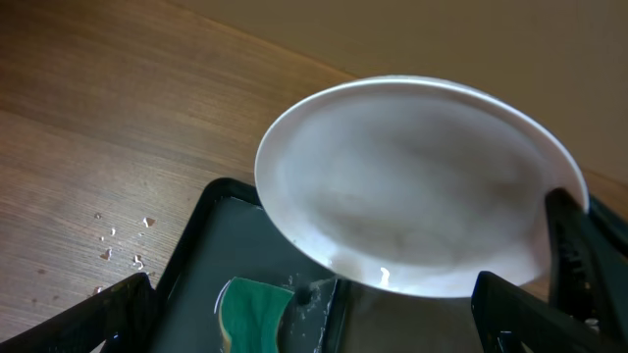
fingertip-to-green sponge lateral offset: 2.6 inches left
EE-frame vertical error the green sponge: 8.0 inches down
the green sponge forward offset from the jaw tips along the approach axis: 7.1 inches
